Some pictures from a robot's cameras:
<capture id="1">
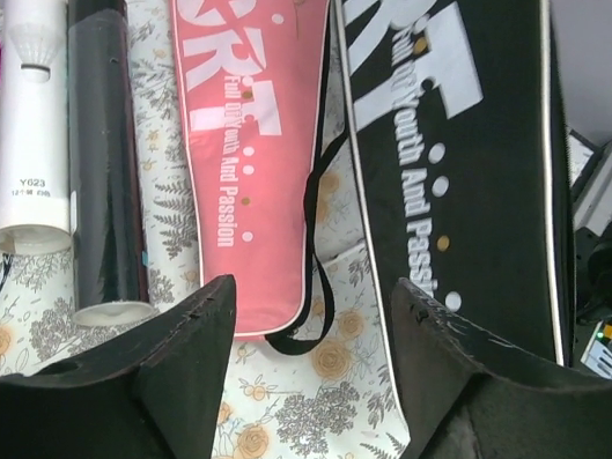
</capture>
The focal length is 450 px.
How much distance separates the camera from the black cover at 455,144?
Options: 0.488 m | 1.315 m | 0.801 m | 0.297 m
0.297 m
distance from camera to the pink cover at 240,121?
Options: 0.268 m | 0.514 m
0.514 m
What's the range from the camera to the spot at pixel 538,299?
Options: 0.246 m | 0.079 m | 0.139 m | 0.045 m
0.246 m
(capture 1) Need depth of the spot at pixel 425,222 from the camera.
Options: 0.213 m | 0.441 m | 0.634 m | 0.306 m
0.306 m
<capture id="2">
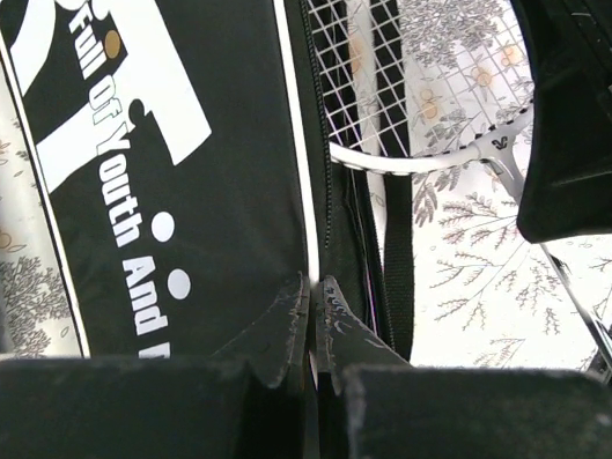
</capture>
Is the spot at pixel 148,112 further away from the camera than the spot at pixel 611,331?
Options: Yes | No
No
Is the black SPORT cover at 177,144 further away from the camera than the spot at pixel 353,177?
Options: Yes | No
No
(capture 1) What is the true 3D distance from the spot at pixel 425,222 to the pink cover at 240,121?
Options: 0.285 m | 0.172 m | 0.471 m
0.285 m
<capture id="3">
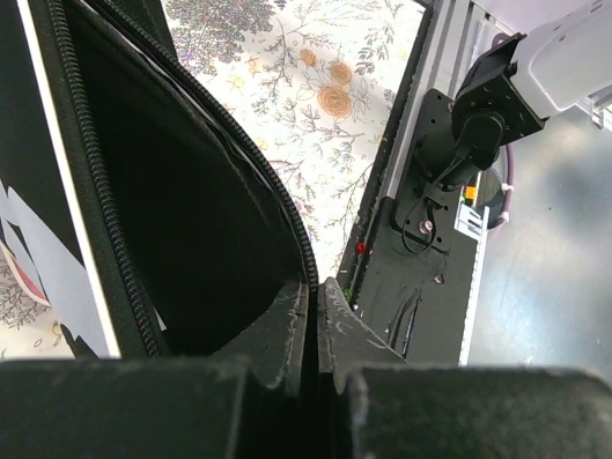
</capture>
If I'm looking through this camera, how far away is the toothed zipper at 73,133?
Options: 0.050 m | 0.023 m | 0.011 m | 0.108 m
0.108 m
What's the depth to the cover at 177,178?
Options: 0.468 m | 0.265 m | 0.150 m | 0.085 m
0.150 m
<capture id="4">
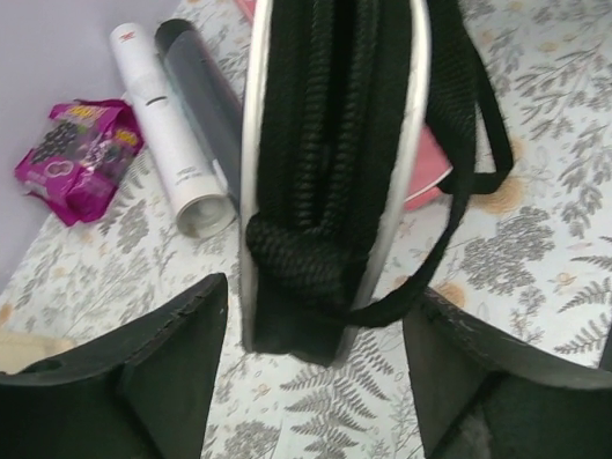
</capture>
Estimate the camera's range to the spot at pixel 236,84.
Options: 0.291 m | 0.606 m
0.606 m
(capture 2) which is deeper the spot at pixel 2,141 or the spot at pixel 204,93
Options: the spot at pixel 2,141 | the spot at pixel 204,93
the spot at pixel 2,141
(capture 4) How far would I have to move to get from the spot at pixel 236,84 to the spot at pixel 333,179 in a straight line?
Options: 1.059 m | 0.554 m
0.554 m
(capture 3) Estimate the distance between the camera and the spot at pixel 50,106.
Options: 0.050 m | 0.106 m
0.106 m
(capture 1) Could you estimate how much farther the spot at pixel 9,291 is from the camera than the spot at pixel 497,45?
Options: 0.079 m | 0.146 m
0.146 m
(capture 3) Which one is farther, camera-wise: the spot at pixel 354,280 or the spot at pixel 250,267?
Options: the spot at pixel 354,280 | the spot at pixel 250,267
the spot at pixel 354,280
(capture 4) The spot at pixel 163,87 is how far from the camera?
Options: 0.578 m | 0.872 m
0.578 m
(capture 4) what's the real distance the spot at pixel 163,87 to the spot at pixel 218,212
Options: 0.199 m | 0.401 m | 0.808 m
0.199 m
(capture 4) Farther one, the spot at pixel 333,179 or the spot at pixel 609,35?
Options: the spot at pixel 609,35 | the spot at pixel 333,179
the spot at pixel 609,35
